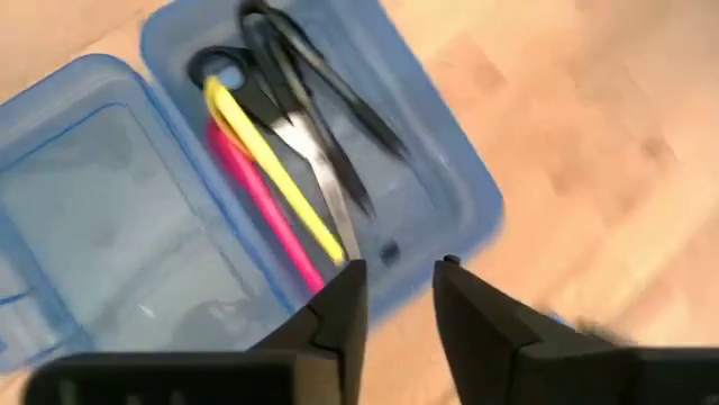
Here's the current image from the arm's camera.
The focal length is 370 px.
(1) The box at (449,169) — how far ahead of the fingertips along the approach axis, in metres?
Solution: 0.155
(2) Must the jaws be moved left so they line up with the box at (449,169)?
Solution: No
